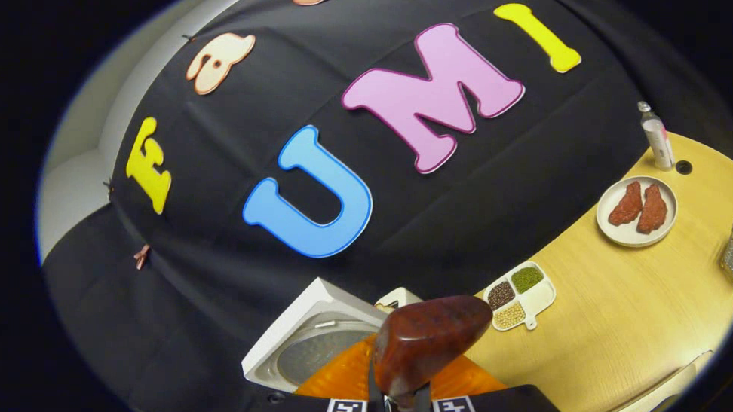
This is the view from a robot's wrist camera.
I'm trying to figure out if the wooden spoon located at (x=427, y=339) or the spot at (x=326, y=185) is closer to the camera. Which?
The wooden spoon located at (x=427, y=339)
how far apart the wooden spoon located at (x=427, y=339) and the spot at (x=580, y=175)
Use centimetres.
About 71.8 centimeters
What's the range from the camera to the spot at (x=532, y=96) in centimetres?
About 43.7 centimeters
